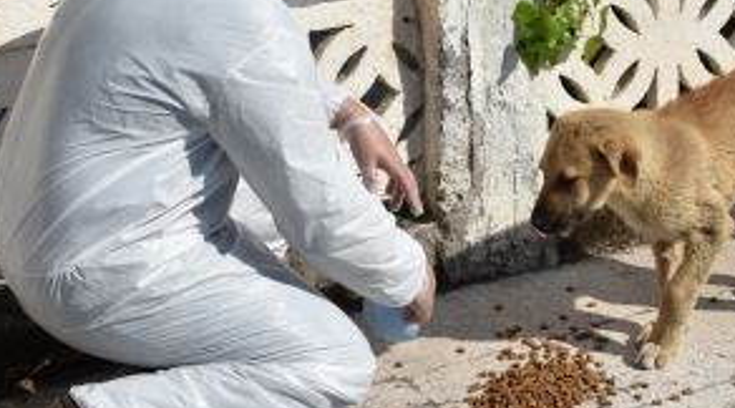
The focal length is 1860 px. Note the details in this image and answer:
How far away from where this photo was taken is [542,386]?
536 centimetres

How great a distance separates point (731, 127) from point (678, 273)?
0.50 meters

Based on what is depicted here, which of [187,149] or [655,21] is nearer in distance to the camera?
[187,149]

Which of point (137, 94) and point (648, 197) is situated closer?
point (137, 94)

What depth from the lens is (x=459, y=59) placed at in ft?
19.1

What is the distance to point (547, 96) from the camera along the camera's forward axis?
6078mm

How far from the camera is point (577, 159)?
5.37 m

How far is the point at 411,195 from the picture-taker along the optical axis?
5115 millimetres

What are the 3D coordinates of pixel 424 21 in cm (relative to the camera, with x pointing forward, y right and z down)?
(581, 18, -57)

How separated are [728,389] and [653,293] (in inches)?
28.4

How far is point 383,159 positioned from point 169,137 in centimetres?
77

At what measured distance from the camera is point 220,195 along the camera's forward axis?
15.6 feet

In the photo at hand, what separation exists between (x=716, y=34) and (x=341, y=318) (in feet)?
7.10

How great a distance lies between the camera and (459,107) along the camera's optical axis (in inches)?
231

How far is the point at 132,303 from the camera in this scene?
4.64 m

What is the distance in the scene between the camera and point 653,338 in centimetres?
564

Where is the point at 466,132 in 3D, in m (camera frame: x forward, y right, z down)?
(5.91, 0.32, -0.23)

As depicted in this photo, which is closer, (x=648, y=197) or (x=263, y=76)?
(x=263, y=76)

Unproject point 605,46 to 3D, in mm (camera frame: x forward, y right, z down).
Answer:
(6281, 806, -533)

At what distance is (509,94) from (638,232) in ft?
1.99

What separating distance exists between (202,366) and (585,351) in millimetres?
1448
